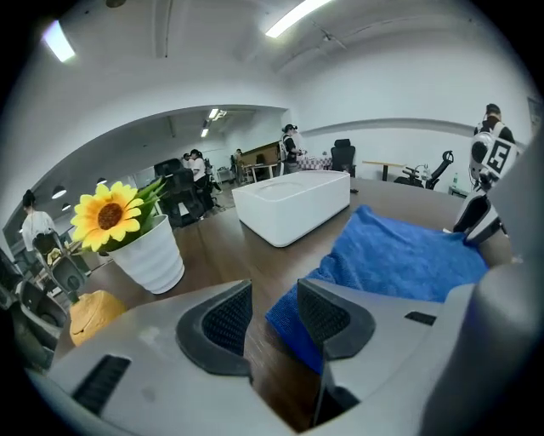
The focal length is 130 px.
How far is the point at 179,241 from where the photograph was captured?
0.288 metres

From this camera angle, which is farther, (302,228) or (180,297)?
(302,228)

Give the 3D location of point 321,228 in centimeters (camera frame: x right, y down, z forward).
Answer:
(9.4, 2.2, 24.9)

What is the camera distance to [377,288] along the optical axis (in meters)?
0.116

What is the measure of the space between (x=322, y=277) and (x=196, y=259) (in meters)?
0.221

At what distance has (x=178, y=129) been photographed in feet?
11.714

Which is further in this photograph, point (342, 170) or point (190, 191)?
point (342, 170)

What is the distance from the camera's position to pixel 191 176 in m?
1.342

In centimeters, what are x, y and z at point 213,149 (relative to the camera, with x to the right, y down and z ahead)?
(-251.2, -281.8, 464.2)

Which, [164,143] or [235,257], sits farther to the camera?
[164,143]

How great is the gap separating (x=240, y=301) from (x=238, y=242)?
0.179 m

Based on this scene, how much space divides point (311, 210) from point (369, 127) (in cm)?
278.7

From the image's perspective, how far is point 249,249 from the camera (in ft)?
0.739

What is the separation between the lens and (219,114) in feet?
10.645

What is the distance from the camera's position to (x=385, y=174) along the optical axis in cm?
158.7

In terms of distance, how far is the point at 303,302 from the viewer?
0.084 meters

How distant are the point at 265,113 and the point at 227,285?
14.755 ft
